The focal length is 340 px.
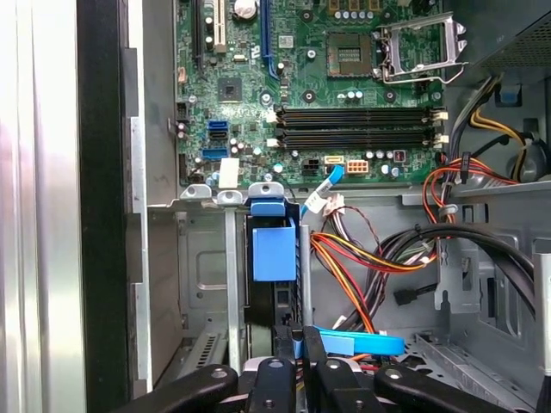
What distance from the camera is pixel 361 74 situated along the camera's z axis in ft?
1.023

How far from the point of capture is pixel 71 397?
32.2 cm

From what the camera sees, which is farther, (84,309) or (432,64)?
(432,64)

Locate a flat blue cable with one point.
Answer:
(362, 345)

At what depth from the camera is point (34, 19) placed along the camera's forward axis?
12.65 inches

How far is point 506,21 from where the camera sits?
9.59 inches

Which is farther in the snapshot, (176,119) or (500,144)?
(500,144)

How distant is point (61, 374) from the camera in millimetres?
321

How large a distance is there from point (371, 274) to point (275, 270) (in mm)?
133

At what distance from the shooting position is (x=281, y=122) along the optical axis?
11.87 inches

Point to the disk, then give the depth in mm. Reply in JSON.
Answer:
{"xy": [274, 285], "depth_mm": 172}

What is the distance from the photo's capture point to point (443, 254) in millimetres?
273

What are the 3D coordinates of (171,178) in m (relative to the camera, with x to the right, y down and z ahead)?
(-0.090, -0.028, 0.294)

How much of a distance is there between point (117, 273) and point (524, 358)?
261 millimetres

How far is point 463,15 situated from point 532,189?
0.178m

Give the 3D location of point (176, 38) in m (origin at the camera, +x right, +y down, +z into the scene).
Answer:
(-0.090, -0.158, 0.309)

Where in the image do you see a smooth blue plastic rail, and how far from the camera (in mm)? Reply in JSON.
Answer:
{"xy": [274, 253], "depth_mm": 169}

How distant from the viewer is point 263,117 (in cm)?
31.0

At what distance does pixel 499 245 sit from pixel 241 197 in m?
0.180

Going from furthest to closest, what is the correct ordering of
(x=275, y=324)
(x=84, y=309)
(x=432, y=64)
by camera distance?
(x=432, y=64) → (x=275, y=324) → (x=84, y=309)
